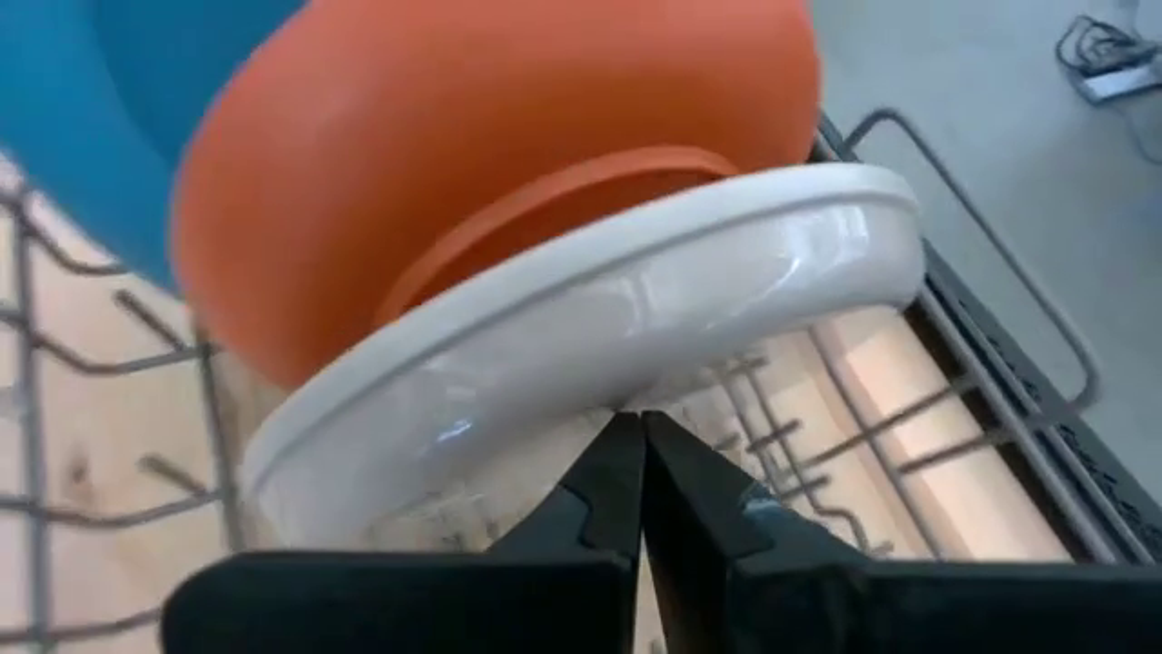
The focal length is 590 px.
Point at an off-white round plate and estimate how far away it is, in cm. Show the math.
Location: (776, 247)
Edge pixels: (538, 248), (604, 403)
Apparent size = √((604 - 538)² + (403 - 248)²) = 168 px
Real size ≈ 2.7 cm
Depth = focal length · real size / apparent size = 590 · 2.7 / 168 = 9.5 cm
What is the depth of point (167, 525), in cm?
23.6
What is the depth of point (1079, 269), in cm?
152.7
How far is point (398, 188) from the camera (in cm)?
10.8
